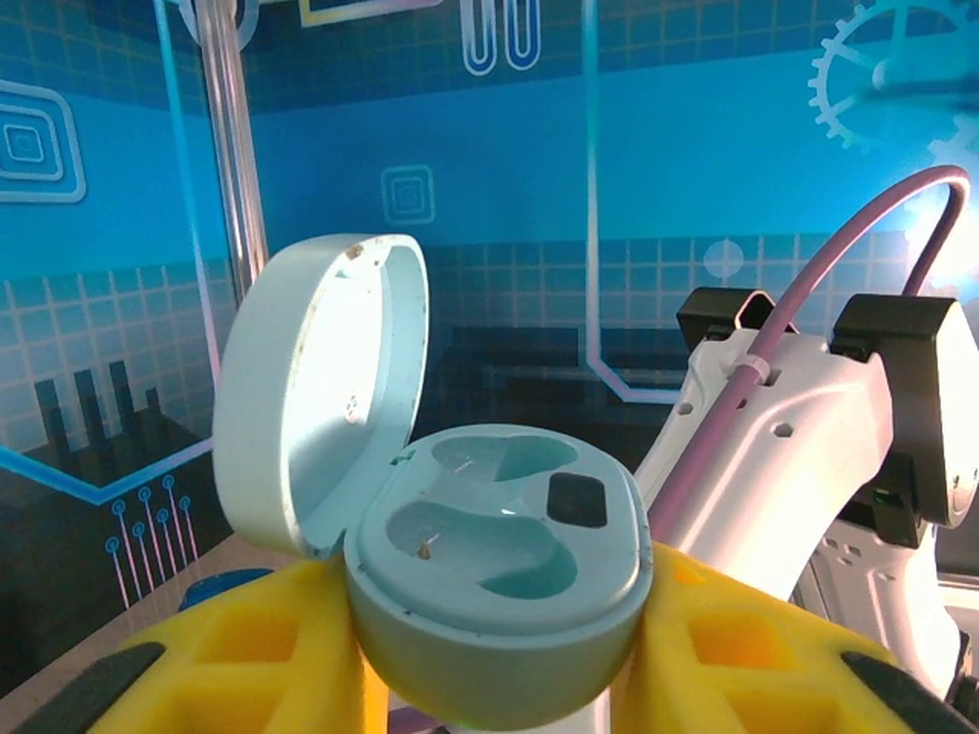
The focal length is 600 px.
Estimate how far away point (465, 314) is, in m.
0.806
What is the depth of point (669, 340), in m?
0.732
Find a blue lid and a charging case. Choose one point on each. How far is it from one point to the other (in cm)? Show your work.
Blue lid: at (328, 343), depth ≈ 8.5 cm
Charging case: at (494, 543), depth ≈ 7.8 cm
Offset across the image ≈ 3.5 cm
Depth offset = 8.5 − 7.8 = 0.7 cm
Distance = √(offset across the image² + depth offset²) = √(3.5² + 0.7²) = 3.6 cm
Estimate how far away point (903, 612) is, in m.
0.315
